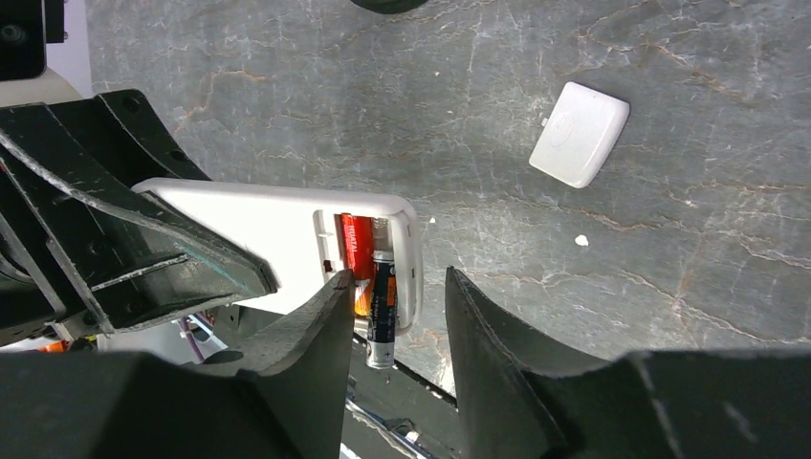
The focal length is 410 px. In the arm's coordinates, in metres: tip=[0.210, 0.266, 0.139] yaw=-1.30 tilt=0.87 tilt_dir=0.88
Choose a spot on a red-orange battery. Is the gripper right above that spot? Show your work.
Red-orange battery: at (358, 251)
Where the gripper would land: (404, 276)
Gap right in the image ≈ -0.013 m
Gap up in the image ≈ 0.010 m
Image right, in the arm's axes = (cos(yaw), sin(yaw)) = (cos(-1.30), sin(-1.30)) = (0.267, -0.964)
Image up, in the arm's axes = (-sin(yaw), cos(yaw)) = (0.964, 0.267)
Move = gap right × image right + gap up × image up = -0.013 × (0.267, -0.964) + 0.010 × (0.964, 0.267) = (0.006, 0.015) m
Goal = tip + move = (0.210, 0.266) + (0.006, 0.015) = (0.216, 0.281) m
Distance to move = √(0.006² + 0.015²) = 0.016 m
Lined up (within 0.02 m)? 0.016 < 0.02, so yes
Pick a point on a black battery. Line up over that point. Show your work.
Black battery: at (381, 316)
Where the gripper would land: (404, 276)
Gap right in the image ≈ -0.004 m
Gap up in the image ≈ -0.013 m
Image right, in the arm's axes = (cos(yaw), sin(yaw)) = (cos(-1.30), sin(-1.30)) = (0.267, -0.964)
Image up, in the arm's axes = (-sin(yaw), cos(yaw)) = (0.964, 0.267)
Move = gap right × image right + gap up × image up = -0.004 × (0.267, -0.964) + (-0.013) × (0.964, 0.267) = (-0.014, 0.000) m
Goal = tip + move = (0.210, 0.266) + (-0.014, 0.000) = (0.196, 0.266) m
Distance to move = √((-0.014)² + 0.000²) = 0.014 m
Already lined up (within 0.02 m)? 0.014 < 0.02, so yes
